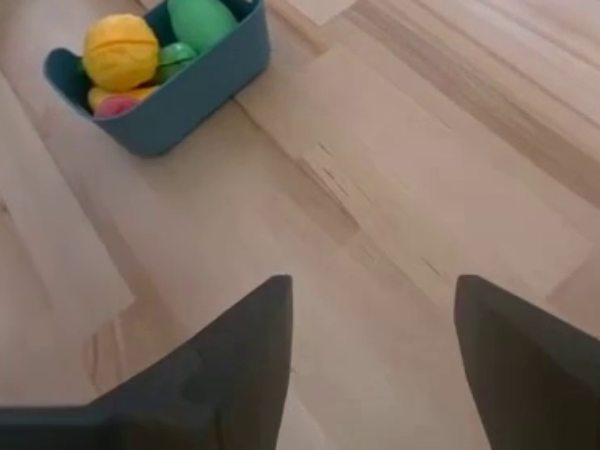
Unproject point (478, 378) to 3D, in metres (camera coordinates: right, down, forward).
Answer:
(0.032, 0.028, 0.093)

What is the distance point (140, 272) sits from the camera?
0.353 m

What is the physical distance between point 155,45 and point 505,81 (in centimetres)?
24.9

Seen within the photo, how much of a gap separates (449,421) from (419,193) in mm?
138

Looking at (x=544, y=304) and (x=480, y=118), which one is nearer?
(x=544, y=304)

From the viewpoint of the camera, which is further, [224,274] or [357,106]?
[357,106]

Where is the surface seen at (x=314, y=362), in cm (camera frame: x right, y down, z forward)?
(0.9, 7.8, 30.1)

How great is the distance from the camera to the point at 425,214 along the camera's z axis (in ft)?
1.068

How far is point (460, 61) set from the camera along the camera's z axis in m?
0.374

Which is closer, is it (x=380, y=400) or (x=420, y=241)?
(x=380, y=400)

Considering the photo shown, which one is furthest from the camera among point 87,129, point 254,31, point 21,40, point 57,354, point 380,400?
point 21,40

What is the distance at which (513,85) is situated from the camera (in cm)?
35.5

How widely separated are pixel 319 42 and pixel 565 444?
15.33 inches

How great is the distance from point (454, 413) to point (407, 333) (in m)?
0.048

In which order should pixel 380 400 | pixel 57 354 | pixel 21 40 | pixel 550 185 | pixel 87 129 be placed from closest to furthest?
1. pixel 380 400
2. pixel 550 185
3. pixel 57 354
4. pixel 87 129
5. pixel 21 40

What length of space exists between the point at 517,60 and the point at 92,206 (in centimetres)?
32.6

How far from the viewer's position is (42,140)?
43.0cm

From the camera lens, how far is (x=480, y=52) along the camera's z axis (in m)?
0.374

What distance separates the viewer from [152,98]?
1.129 ft

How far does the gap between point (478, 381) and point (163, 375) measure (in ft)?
0.187

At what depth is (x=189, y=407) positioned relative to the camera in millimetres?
58

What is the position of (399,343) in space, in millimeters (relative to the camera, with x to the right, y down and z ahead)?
(57, 66, 294)

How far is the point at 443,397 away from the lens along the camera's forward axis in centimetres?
27.6
